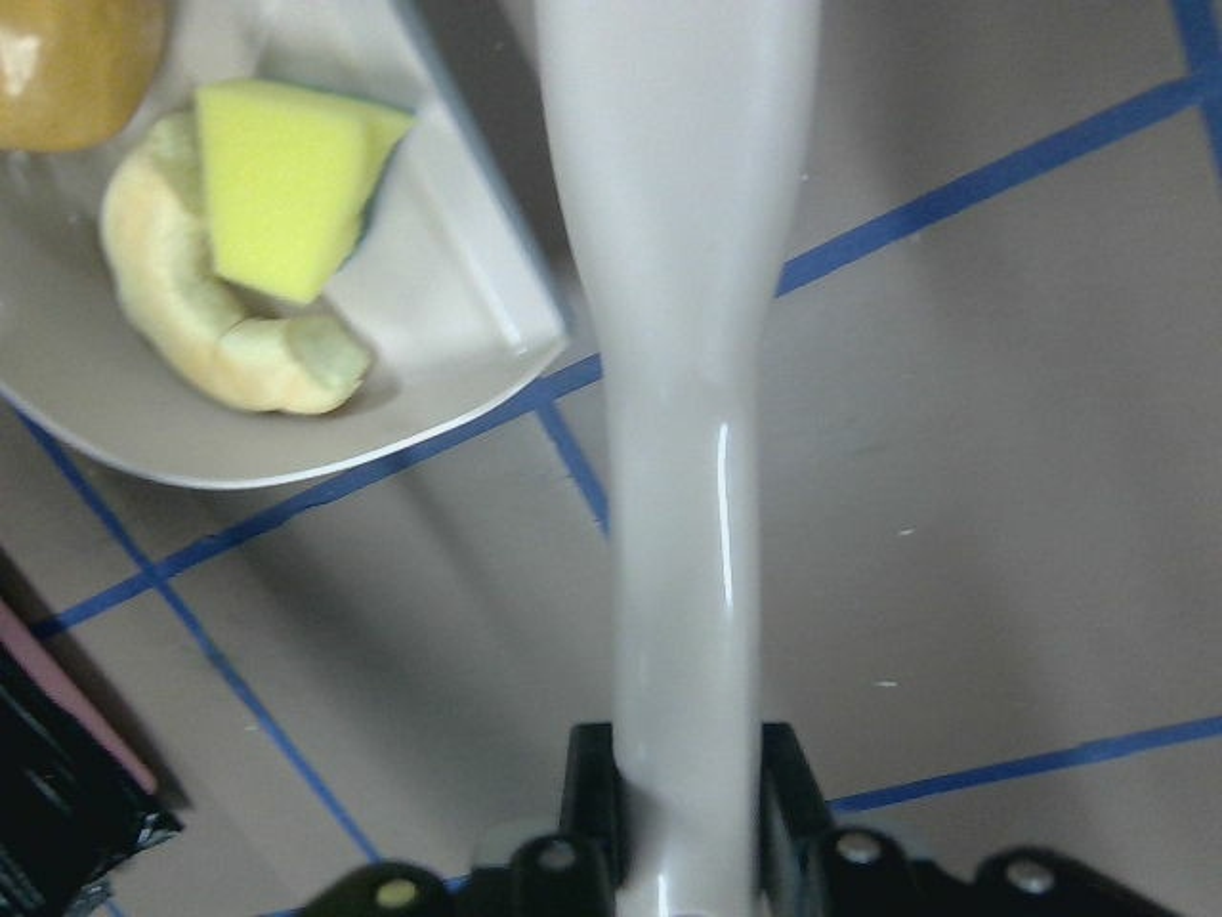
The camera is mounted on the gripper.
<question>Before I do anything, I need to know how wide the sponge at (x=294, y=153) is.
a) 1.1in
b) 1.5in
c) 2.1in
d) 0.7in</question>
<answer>c) 2.1in</answer>
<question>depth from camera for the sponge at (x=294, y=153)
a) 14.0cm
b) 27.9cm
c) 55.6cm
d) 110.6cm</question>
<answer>b) 27.9cm</answer>
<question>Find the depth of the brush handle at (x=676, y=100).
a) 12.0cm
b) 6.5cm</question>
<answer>a) 12.0cm</answer>
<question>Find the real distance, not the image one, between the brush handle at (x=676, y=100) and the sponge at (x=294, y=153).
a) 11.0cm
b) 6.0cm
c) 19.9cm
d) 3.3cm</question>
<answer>c) 19.9cm</answer>
